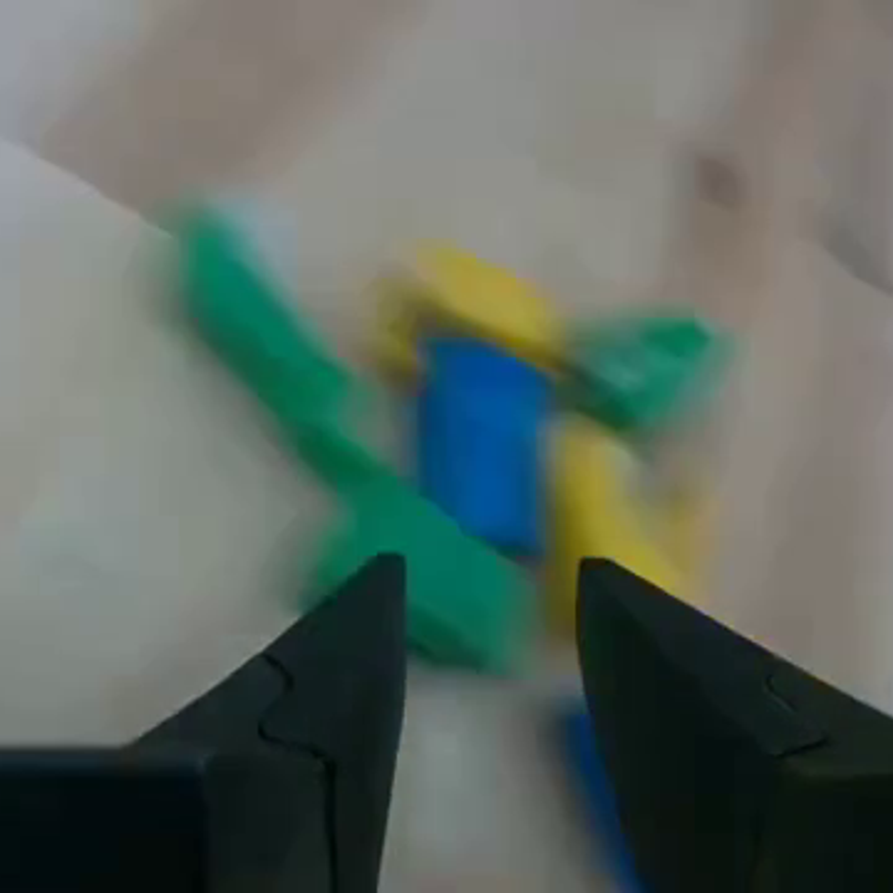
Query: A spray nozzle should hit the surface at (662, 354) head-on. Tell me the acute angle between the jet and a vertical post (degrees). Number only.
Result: 5
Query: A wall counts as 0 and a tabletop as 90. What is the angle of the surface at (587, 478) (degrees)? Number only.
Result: 81
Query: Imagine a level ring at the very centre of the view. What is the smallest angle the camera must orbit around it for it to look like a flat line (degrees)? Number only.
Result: 56
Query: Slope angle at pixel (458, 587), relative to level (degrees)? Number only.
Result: 20
